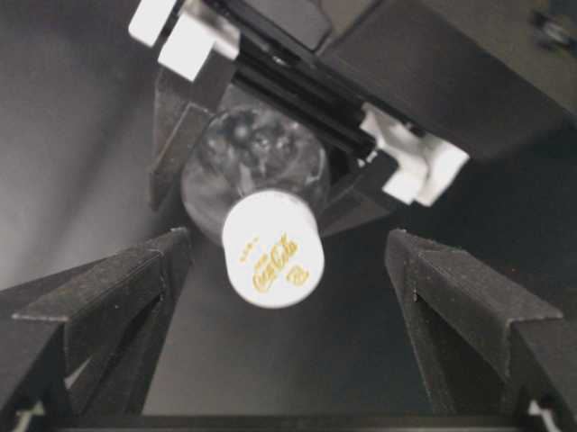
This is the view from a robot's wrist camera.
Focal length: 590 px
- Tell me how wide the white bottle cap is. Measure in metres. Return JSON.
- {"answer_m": 0.031}
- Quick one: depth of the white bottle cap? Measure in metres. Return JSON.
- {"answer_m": 0.178}
